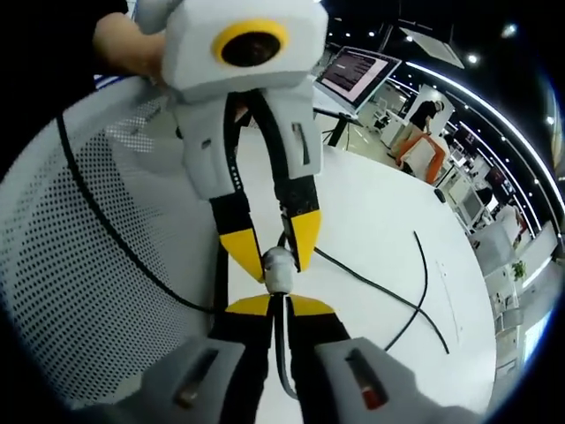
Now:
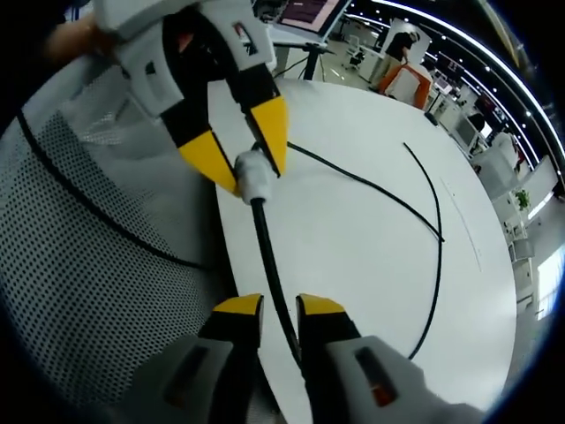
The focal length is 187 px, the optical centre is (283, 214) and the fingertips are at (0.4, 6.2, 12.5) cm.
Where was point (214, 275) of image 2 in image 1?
[210, 317]
